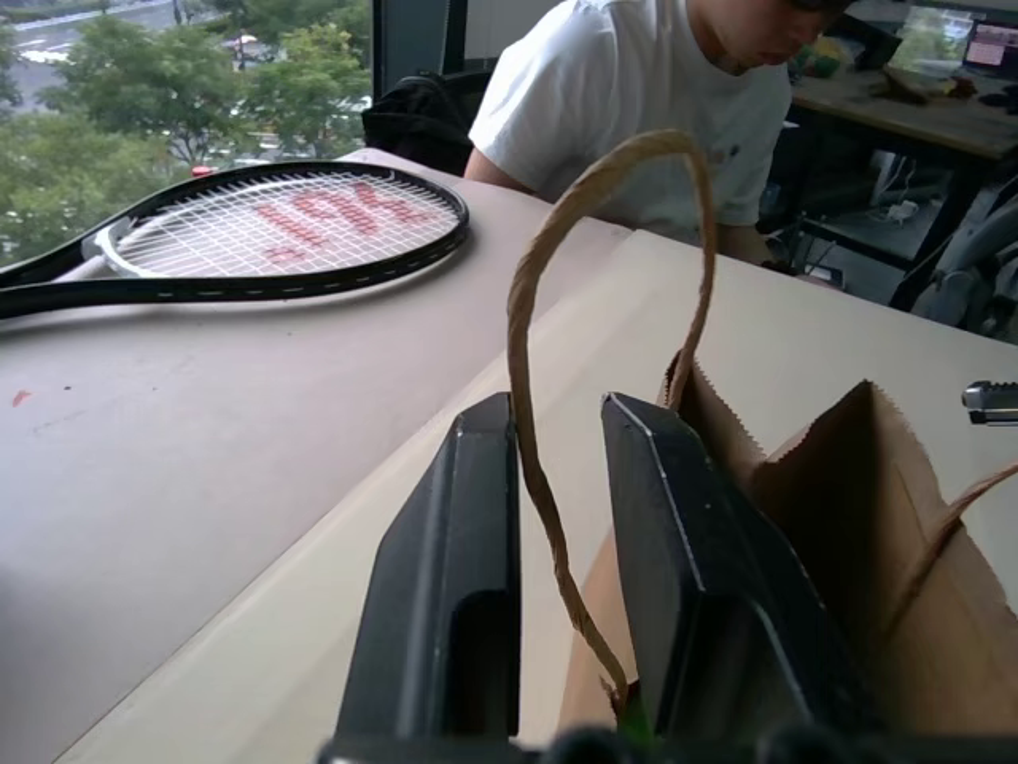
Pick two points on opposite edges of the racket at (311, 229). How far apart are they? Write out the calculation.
True size ≈ 33.4 cm
Endpoints: (61, 247), (468, 218)
Apparent size = sqrt((468 - 61)^2 + (247 - 218)^2) = 408 px
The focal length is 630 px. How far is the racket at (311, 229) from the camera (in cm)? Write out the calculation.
Depth = focal length * true size / apparent size = 630 * 33.4 / 408 = 51.6 cm
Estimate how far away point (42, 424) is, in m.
0.352
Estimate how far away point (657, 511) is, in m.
0.070
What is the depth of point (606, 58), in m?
0.741
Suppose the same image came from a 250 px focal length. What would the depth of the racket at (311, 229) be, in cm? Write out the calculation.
Depth = focal length * true size / apparent size = 250 * 33.4 / 408 = 20.5 cm
